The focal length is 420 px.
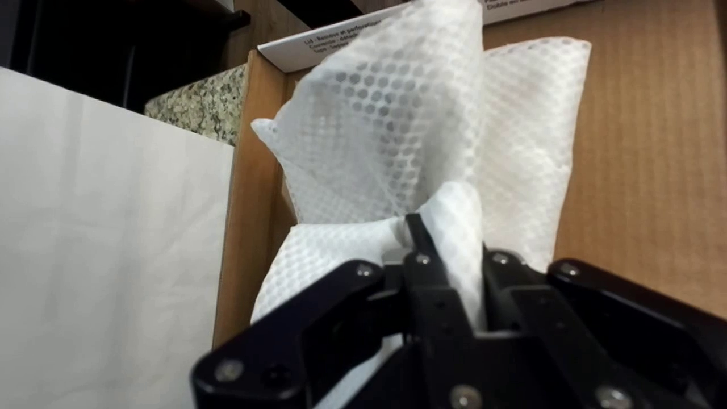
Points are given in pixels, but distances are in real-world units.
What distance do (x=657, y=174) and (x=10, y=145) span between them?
1.069ft

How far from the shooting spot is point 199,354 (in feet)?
0.94

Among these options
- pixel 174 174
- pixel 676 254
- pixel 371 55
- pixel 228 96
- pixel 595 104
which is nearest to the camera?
pixel 371 55

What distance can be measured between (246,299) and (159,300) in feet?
0.20

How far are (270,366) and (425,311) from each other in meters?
0.04

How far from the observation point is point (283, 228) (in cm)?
33.0

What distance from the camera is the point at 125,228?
24.9cm

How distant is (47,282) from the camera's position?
214 millimetres

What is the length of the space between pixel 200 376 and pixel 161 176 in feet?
0.73

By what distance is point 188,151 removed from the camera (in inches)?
11.49

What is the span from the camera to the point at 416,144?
6.50 inches

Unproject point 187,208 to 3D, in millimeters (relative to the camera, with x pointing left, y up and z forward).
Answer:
(123, -2, 286)

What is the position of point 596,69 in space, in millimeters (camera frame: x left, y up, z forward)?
(-132, 78, 240)

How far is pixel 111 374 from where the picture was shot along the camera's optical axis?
237mm

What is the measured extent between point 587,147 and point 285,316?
206 mm

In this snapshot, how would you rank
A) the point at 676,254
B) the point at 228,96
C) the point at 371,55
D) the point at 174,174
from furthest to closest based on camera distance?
the point at 228,96 → the point at 174,174 → the point at 676,254 → the point at 371,55

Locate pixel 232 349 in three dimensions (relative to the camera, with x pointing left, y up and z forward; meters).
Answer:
(0.029, -0.031, 0.090)

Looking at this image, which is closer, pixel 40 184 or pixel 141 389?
pixel 40 184

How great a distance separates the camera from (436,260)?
129mm

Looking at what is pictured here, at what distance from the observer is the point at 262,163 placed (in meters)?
0.33

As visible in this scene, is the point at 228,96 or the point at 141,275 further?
the point at 228,96

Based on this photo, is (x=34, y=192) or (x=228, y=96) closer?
(x=34, y=192)

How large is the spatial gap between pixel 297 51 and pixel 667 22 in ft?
0.78
